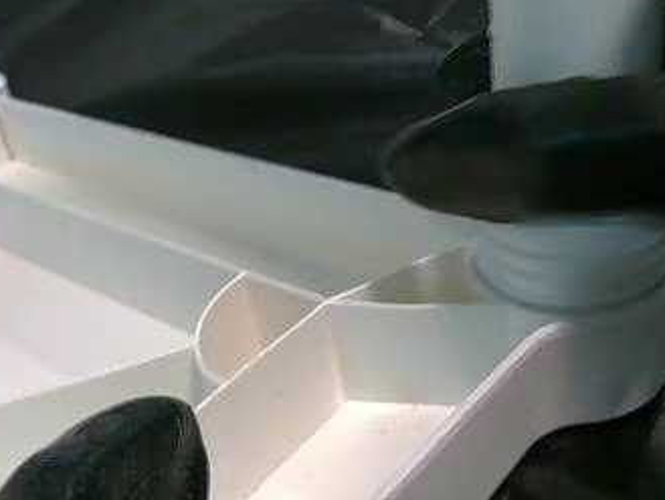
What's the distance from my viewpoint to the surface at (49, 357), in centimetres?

23.8 cm

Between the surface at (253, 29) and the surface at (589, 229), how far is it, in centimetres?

29.7 cm

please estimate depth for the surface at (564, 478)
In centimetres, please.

18.0 cm

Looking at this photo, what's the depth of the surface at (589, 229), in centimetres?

16.4 cm

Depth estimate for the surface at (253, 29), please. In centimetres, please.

42.5 cm

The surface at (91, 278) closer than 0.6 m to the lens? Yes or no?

yes

